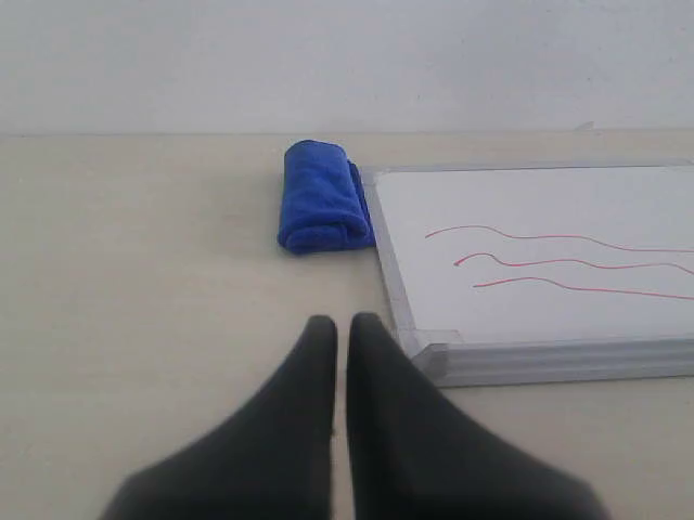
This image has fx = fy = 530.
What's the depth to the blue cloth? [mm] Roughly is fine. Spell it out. four hundred seventy-three millimetres
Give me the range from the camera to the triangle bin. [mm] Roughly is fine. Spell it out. not visible
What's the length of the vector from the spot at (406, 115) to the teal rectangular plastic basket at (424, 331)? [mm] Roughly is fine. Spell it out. not in frame
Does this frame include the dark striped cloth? no
